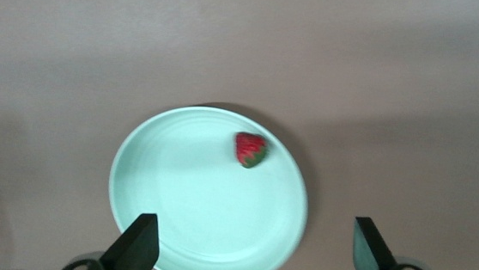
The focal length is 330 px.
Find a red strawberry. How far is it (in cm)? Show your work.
Location: (251, 144)
Edge pixels: (251, 133), (251, 167)
Apparent size = 167 − 133 = 34 px
Real size ≈ 3.2 cm
Distance = focal length × real size / apparent size = 330 × 3.2 / 34 = 31.1 cm
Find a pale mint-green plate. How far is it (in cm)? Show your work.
Location: (232, 219)
Edge pixels: (142, 123), (277, 268)
Apparent size = √((277 − 142)² + (268 − 123)²) = 198 px
Real size ≈ 19.9 cm
Distance = focal length × real size / apparent size = 330 × 19.9 / 198 = 33.2 cm
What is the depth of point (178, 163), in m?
0.348
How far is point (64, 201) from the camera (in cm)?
37.6
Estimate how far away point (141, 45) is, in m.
0.327
